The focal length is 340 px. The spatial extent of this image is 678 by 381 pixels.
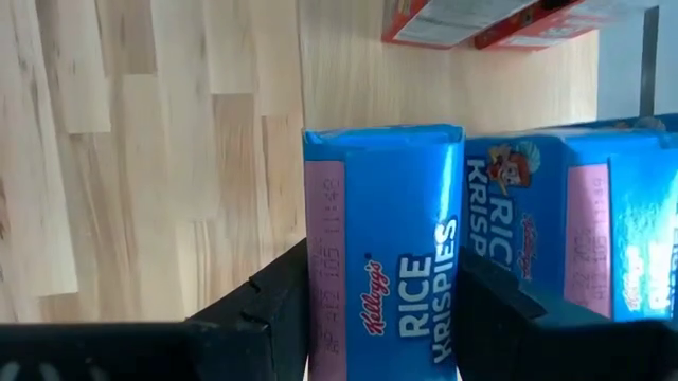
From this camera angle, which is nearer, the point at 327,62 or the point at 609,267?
the point at 609,267

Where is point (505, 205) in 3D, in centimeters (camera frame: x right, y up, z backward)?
(5.1, -0.5, -11.0)

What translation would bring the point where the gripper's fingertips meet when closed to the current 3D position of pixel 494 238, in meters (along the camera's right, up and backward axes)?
(0.040, 0.002, -0.007)

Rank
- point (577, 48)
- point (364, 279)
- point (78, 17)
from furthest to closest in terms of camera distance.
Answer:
1. point (78, 17)
2. point (577, 48)
3. point (364, 279)

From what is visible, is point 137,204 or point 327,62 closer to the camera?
point 327,62

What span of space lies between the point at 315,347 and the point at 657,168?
10.1 cm

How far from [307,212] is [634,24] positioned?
6.187 feet

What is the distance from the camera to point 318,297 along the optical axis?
8.1 centimetres

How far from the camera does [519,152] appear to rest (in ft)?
0.34

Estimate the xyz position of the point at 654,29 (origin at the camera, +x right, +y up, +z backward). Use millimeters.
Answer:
(1268, 666, -1405)

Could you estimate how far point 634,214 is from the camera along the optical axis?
90 millimetres

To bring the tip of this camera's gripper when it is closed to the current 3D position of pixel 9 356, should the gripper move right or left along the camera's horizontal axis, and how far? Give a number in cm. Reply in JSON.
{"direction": "left", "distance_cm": 4.6}

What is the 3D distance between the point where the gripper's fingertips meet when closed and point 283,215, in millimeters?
245

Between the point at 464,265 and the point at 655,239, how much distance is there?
0.06 metres

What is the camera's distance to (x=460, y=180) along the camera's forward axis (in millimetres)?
78

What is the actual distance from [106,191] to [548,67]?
0.37 m

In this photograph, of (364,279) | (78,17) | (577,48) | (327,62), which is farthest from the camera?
(78,17)

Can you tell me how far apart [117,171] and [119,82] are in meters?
0.08

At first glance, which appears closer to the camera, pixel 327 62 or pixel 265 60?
pixel 327 62

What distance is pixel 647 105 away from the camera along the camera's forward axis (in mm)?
1437

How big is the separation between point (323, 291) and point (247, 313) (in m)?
0.02

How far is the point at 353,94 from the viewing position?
0.20m

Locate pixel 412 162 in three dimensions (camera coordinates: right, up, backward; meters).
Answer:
(0.014, 0.006, -0.073)

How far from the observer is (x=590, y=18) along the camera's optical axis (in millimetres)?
154

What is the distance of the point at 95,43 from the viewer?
0.969 feet

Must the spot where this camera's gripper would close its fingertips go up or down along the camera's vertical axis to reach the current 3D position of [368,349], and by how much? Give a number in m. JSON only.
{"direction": "down", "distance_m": 0.018}

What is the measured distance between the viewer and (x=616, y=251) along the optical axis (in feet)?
0.29
